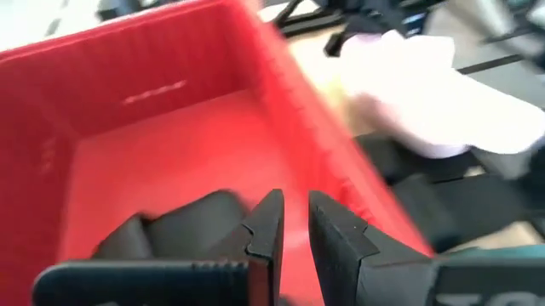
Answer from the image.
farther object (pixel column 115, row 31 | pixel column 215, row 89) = Pixel column 215, row 89
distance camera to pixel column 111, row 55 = 0.477 m
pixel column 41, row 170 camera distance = 0.450 m
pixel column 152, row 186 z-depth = 0.489 m
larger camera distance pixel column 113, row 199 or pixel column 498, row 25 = Pixel column 498, row 25
